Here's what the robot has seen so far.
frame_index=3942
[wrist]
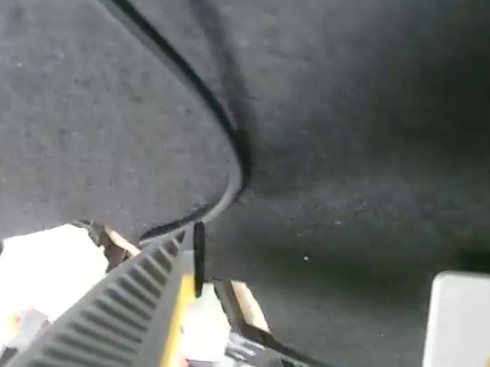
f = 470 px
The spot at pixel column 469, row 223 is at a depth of 12.4cm.
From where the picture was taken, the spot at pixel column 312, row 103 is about 10.4cm away.
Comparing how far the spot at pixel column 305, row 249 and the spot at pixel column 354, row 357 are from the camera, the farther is the spot at pixel column 354, row 357.
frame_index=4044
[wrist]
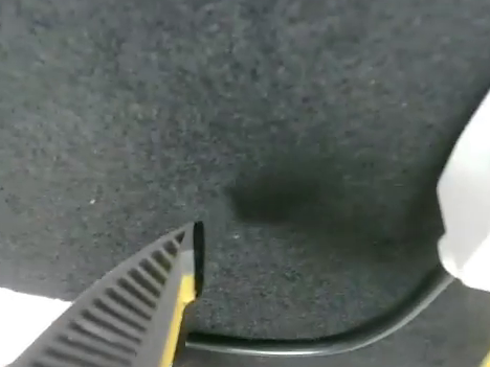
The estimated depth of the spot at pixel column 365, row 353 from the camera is 17.6cm.
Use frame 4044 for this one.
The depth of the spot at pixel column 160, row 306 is 9.6cm.
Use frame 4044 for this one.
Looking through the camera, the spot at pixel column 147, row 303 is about 9.6cm away.
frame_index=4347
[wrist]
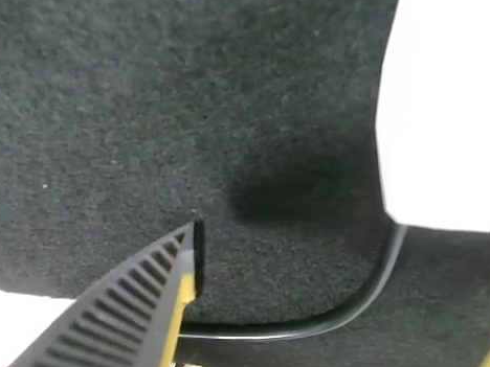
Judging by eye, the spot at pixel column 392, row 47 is 8.4cm from the camera.
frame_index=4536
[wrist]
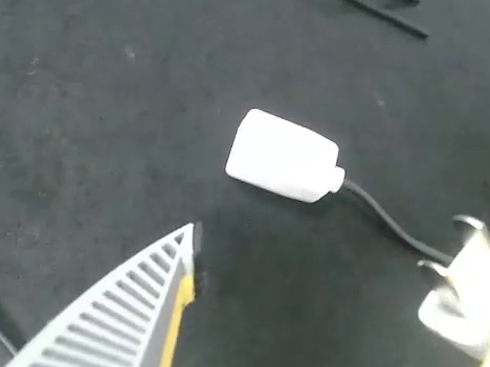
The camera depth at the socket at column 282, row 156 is 22.3cm.
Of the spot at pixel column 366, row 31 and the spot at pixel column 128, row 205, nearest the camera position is the spot at pixel column 128, row 205.
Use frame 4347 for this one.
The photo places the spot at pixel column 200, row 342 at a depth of 19.2cm.
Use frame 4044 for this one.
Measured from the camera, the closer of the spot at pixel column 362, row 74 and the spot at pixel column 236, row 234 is the spot at pixel column 362, row 74.
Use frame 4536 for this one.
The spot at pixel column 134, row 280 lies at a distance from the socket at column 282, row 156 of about 13.1cm.
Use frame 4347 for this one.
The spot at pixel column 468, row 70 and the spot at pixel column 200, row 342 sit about 15.8cm from each other.
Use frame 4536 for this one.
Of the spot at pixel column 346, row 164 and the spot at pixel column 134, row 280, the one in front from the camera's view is the spot at pixel column 134, row 280.
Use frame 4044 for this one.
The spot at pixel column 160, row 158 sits 12.1cm from the camera.
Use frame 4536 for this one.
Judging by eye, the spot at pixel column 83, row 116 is 21.4cm from the camera.
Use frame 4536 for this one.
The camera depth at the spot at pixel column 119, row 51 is 22.7cm.
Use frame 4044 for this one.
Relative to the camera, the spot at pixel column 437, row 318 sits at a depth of 15.1cm.
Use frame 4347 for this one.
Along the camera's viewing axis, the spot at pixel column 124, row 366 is 8.2cm out.
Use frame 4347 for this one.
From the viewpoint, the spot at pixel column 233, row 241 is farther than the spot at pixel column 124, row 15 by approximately 4.7cm.
